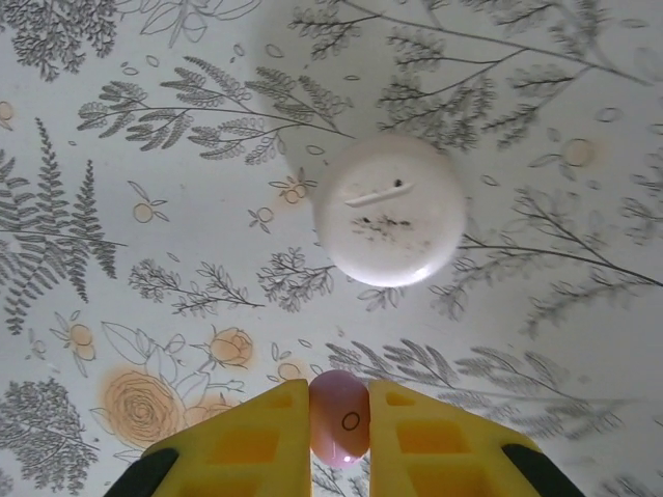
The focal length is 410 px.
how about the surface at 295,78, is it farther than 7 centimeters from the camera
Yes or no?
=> yes
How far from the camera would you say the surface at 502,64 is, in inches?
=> About 5.1 inches.
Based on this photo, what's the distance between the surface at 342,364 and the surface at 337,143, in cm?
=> Just about 8.4 centimeters.
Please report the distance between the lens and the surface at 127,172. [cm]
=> The surface at 127,172 sits about 16.2 centimeters away.
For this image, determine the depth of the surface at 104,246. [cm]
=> Maybe 17.1 centimeters.
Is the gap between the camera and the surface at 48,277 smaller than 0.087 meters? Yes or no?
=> no
